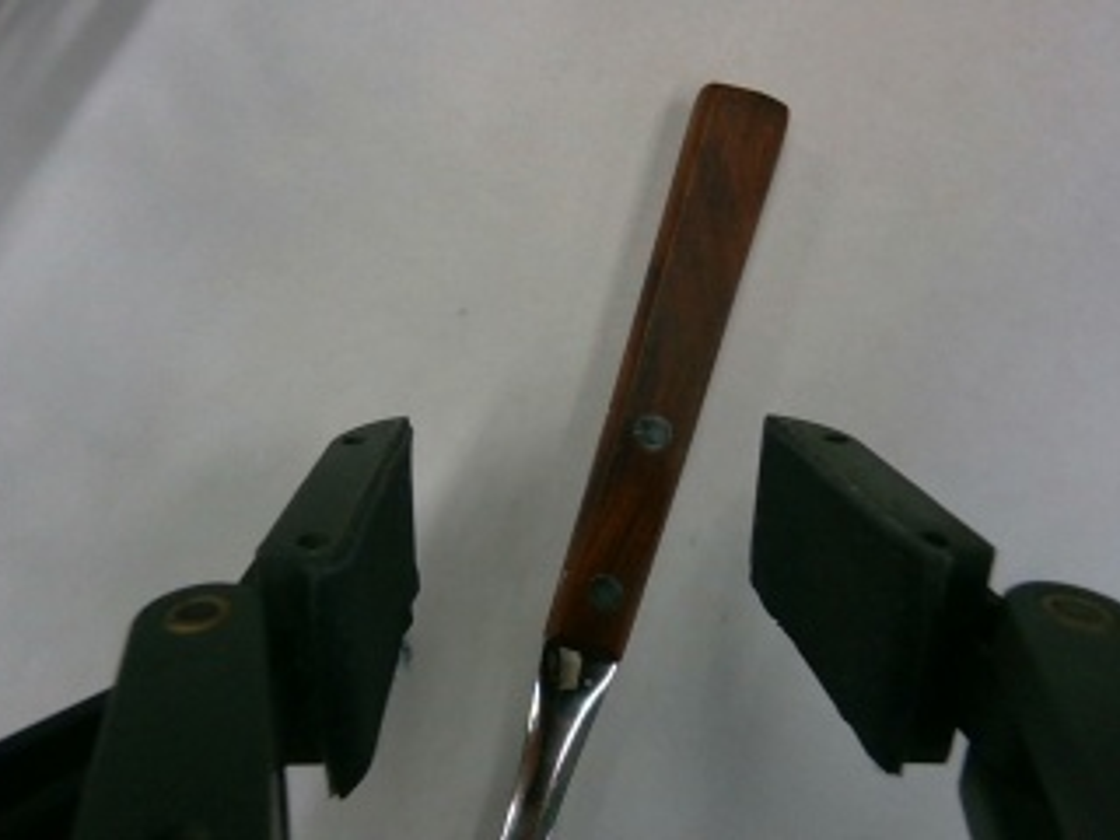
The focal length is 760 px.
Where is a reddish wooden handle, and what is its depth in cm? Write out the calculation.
Pixel: (740, 120)
Opposite edges: (580, 649), (747, 93)
Size in the image = √((747 - 580)² + (649 - 93)²) = 581 px
Actual size ≈ 9.6 cm
Depth = focal length × actual size / size in the image = 760 × 9.6 / 581 = 12.6 cm
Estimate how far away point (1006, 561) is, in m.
0.13
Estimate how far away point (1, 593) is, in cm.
12.6
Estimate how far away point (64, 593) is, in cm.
12.6
